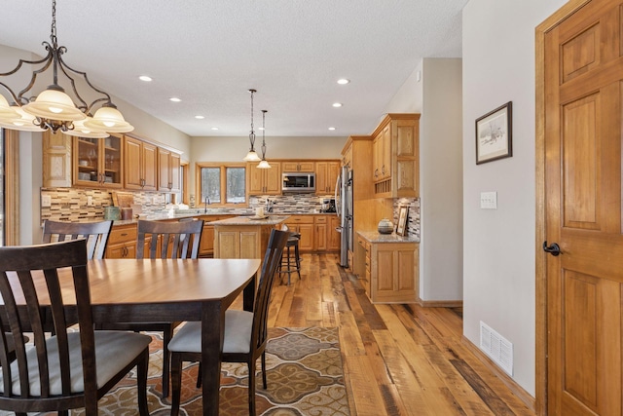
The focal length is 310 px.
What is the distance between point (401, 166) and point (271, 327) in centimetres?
224

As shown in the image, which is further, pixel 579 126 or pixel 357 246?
pixel 357 246

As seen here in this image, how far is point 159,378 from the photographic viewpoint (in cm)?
203

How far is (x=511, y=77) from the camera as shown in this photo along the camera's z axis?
191 centimetres

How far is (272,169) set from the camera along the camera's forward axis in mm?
7371

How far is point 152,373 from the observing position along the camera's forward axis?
6.86ft

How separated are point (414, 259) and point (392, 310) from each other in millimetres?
627

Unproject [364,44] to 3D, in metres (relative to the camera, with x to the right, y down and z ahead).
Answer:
(0.53, -1.63, 3.12)

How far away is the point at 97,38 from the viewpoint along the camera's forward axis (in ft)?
9.89

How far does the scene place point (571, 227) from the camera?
4.81 feet

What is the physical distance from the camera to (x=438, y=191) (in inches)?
135

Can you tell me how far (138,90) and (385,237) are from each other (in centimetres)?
396

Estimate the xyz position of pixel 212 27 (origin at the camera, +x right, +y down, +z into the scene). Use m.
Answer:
(-0.89, -1.63, 2.83)

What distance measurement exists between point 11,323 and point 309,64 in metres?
3.39

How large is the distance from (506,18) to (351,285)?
10.9 ft

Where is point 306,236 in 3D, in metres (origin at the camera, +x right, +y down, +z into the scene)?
(-0.12, 0.64, 7.04)

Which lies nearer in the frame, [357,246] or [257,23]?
[257,23]

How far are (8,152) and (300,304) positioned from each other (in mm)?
3398

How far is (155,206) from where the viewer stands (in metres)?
5.98

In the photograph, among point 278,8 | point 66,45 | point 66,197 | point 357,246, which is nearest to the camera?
point 278,8

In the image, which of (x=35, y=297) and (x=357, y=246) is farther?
(x=357, y=246)

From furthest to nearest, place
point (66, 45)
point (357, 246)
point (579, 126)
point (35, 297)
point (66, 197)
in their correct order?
point (357, 246), point (66, 197), point (66, 45), point (579, 126), point (35, 297)

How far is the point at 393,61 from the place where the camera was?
3.51 m
